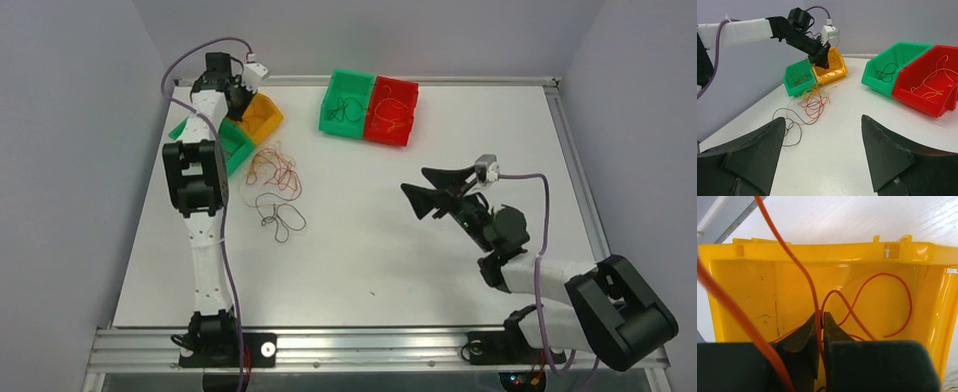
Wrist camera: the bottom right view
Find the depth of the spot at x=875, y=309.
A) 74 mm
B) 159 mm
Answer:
B) 159 mm
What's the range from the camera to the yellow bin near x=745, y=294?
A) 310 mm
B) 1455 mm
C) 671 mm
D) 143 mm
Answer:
D) 143 mm
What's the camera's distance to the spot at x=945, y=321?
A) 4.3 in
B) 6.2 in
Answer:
A) 4.3 in
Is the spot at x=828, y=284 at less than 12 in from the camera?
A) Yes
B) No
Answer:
A) Yes
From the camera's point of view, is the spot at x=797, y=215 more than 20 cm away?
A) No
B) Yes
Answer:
A) No
